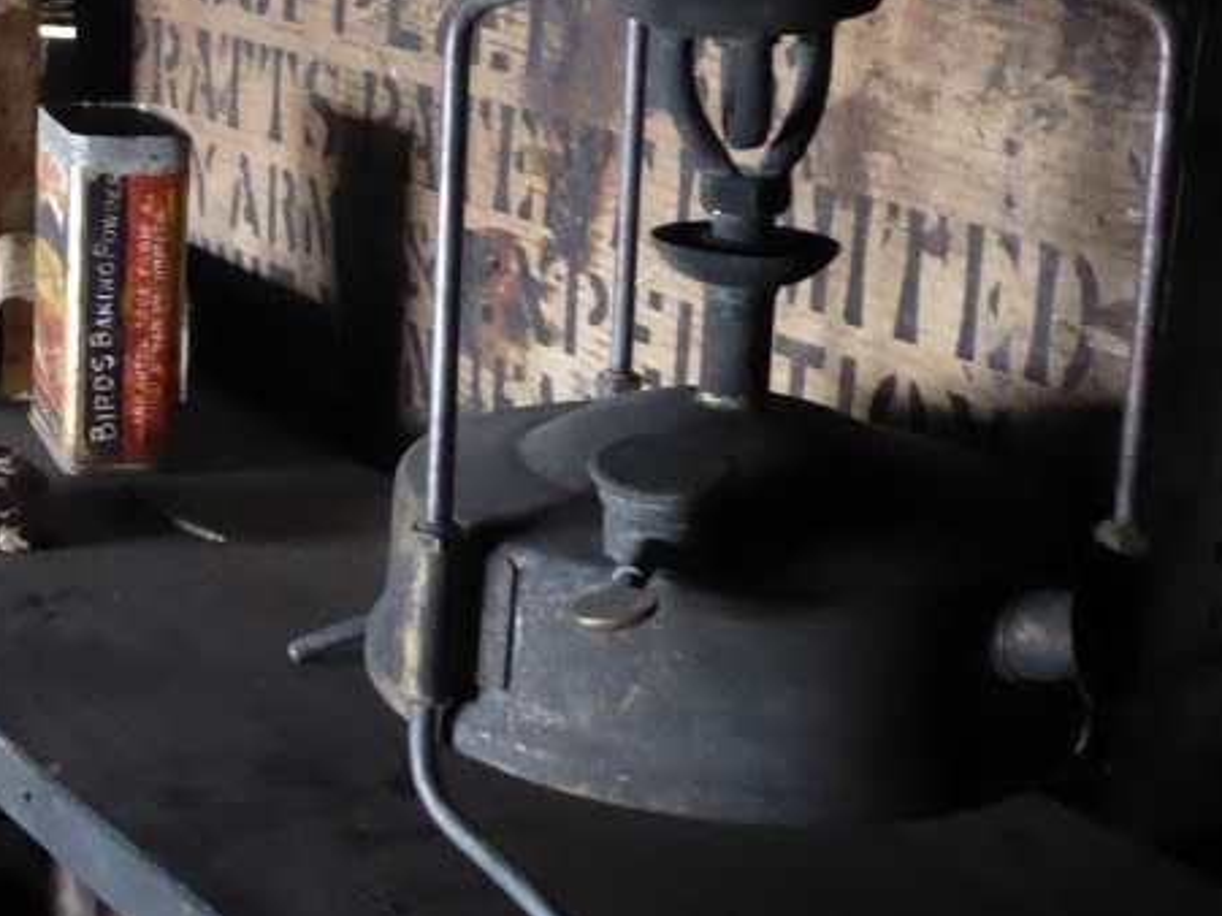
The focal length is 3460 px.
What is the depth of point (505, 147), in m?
1.33
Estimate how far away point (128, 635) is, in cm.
125.3
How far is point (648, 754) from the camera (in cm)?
105.5
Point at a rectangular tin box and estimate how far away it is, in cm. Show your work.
Pixel: (109, 283)
Endpoints: (107, 472), (109, 101)
Size in pixels = sqrt((109 - 107)^2 + (472 - 101)^2) = 371 px
Actual size ≈ 14.7 cm
Distance from the camera = focal length * actual size / size in pixels = 3460 * 14.7 / 371 = 137.1 cm
